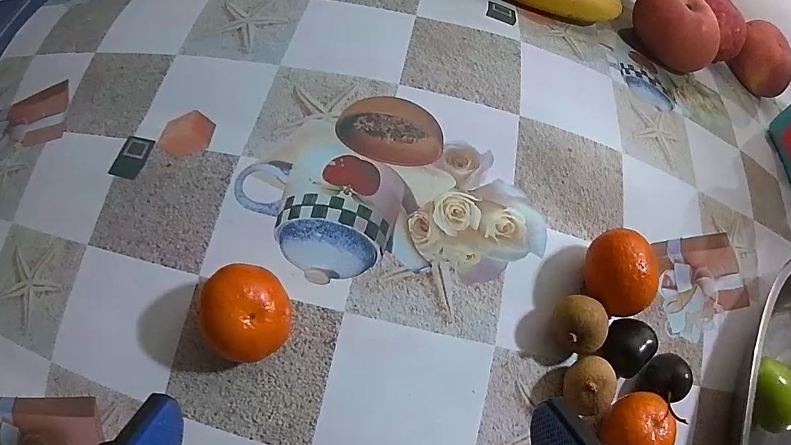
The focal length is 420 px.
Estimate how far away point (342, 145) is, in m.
0.198
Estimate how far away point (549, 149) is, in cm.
20.0
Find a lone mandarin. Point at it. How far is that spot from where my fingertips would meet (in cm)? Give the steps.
Where the fingertips would meet: at (352, 383), depth ≈ 13.1 cm
Lone mandarin: at (245, 312), depth ≈ 14.5 cm
Forward = object depth - fingertip depth = 14.5 - 13.1 = 1.4 cm
Right of the fingertips ≈ -3.8 cm
Down from the fingertips ≈ -2.1 cm
Straight-line distance = √(forward² + right² + down²) = √(1.4² + (-3.8)² + (-2.1)²) = 4.6 cm
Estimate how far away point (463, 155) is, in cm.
19.8
